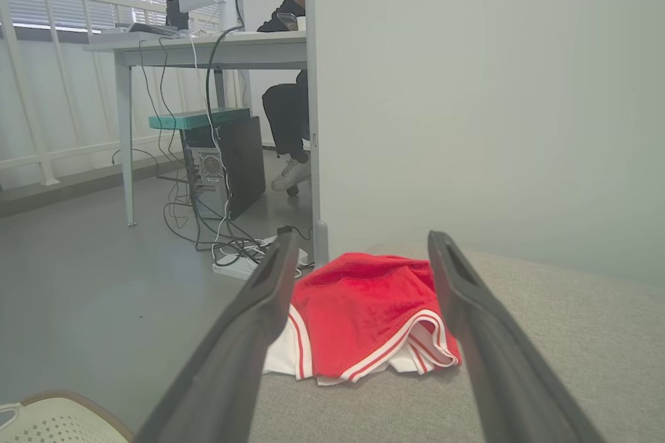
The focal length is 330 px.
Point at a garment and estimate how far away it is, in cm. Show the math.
Position in the image: (364, 324)
Edge pixels: (349, 253), (363, 376)
Size in pixels = sqrt((363 - 349)^2 + (376 - 253)^2) = 124 px
True size: about 13.7 cm
Depth = focal length * true size / size in pixels = 330 * 13.7 / 124 = 36.5 cm
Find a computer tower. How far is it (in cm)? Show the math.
Position in the image: (237, 132)
Edge pixels: (219, 123), (234, 218)
Size in pixels = sqrt((234 - 219)^2 + (218 - 123)^2) = 96 px
True size: about 47.4 cm
Depth = focal length * true size / size in pixels = 330 * 47.4 / 96 = 162.9 cm
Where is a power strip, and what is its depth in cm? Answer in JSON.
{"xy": [240, 269], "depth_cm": 117.3}
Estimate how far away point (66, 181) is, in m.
1.95
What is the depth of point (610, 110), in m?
0.64
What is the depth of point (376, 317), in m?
0.34
